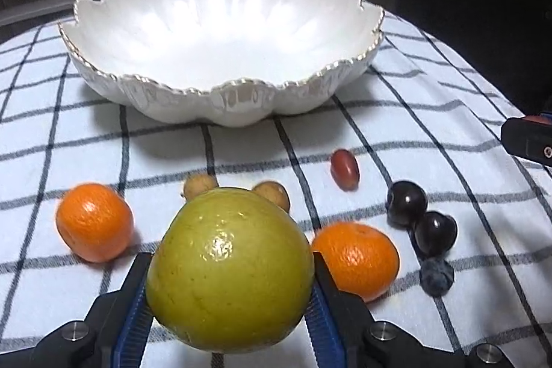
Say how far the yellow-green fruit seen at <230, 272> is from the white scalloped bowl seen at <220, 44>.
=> 0.326 meters
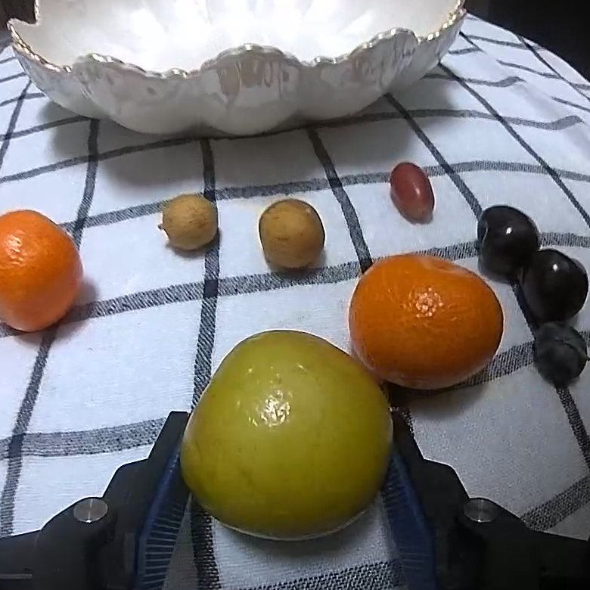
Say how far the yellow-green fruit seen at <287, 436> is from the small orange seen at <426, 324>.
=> 0.055 meters
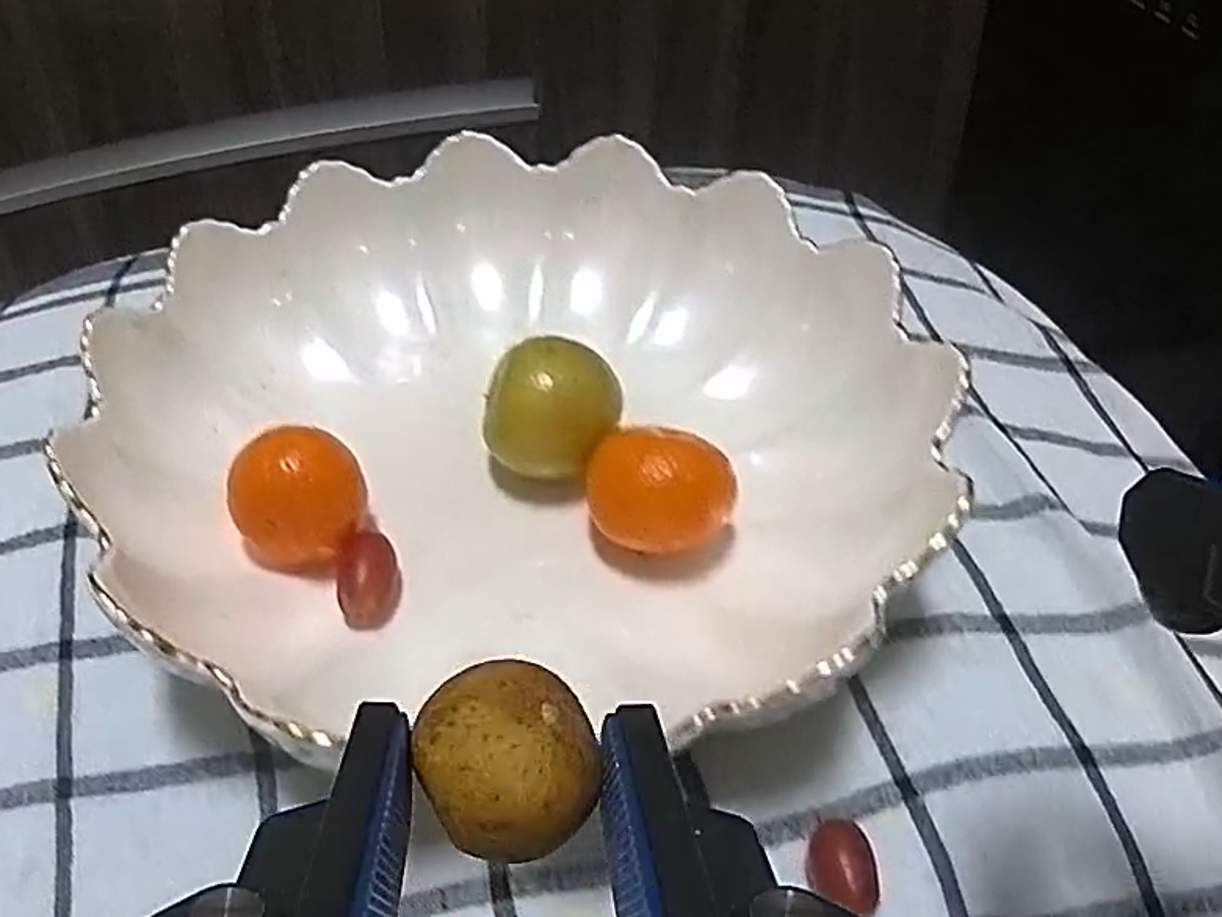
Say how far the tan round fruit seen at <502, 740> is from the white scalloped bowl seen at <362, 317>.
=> 0.287 meters
